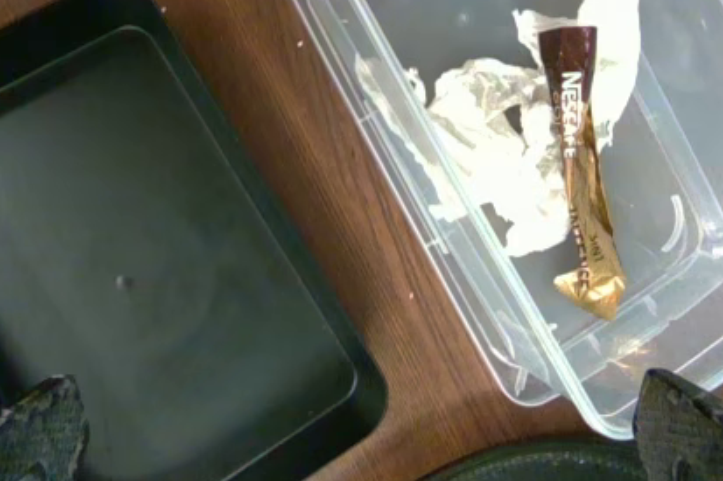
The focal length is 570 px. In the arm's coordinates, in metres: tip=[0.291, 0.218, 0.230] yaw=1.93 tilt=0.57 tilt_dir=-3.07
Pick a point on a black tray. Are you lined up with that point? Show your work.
Black tray: pixel (55, 235)
Spot straight below the gripper: (289, 296)
Gap right in the picture ≈ -0.128 m
Gap up in the picture ≈ 0.033 m
Picture right, in the arm's axes = (cos(yaw), sin(yaw)) = (cos(1.93), sin(1.93)) = (-0.352, 0.936)
Picture up, in the arm's axes = (-sin(yaw), cos(yaw)) = (-0.936, -0.352)
Move = gap right · picture right + gap up · picture up = -0.128 · (-0.352, 0.936) + 0.033 · (-0.936, -0.352) = (0.014, -0.131) m
Target = tip + move = (0.291, 0.218) + (0.014, -0.131) = (0.305, 0.087) m
Distance to move = √(0.014² + (-0.131)²) = 0.132 m
Lined up (within 0.02 m)? 0.132 ≥ 0.02, so no
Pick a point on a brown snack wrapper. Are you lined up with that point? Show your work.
Brown snack wrapper: pixel (592, 285)
Spot straight below the gripper: (289, 296)
Gap right in the picture ≈ 0.178 m
Gap up in the picture ≈ 0.007 m
Picture right, in the arm's axes = (cos(yaw), sin(yaw)) = (cos(1.93), sin(1.93)) = (-0.352, 0.936)
Picture up, in the arm's axes = (-sin(yaw), cos(yaw)) = (-0.936, -0.352)
Move = gap right · picture right + gap up · picture up = 0.178 · (-0.352, 0.936) + 0.007 · (-0.936, -0.352) = (-0.069, 0.164) m
Target = tip + move = (0.291, 0.218) + (-0.069, 0.164) = (0.222, 0.382) m
Distance to move = √((-0.069)² + 0.164²) = 0.178 m
Lined up (within 0.02 m)? 0.178 ≥ 0.02, so no
